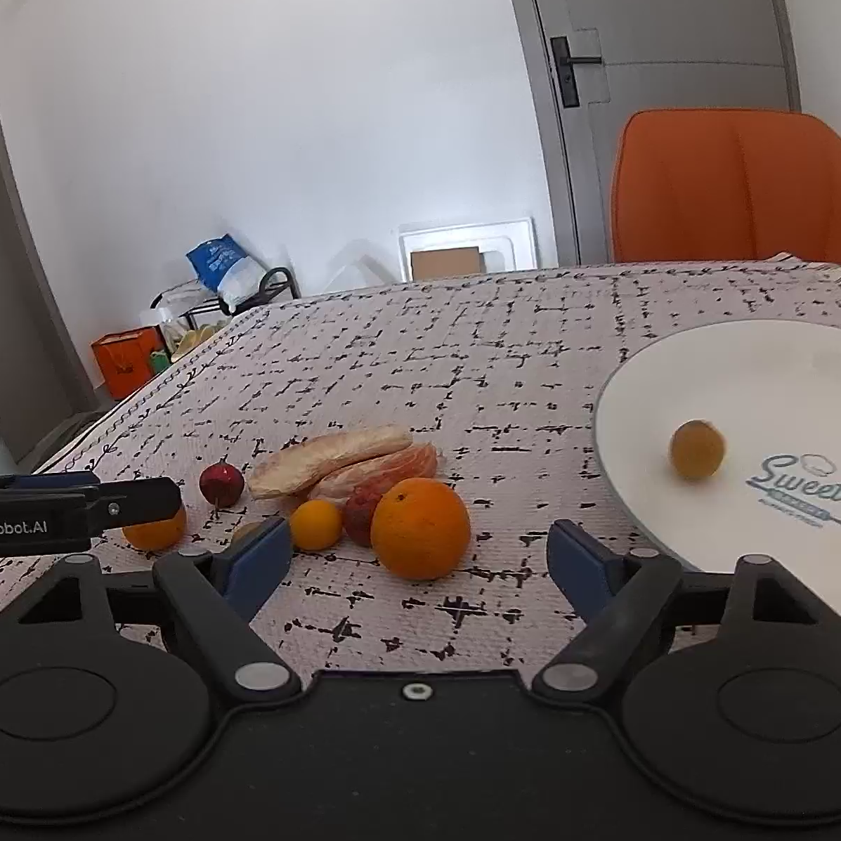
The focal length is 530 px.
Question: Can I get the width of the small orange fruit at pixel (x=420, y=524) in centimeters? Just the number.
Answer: 3.9

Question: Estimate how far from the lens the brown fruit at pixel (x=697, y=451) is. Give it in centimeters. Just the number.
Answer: 20.3

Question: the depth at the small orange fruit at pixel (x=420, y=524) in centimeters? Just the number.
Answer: 19.7

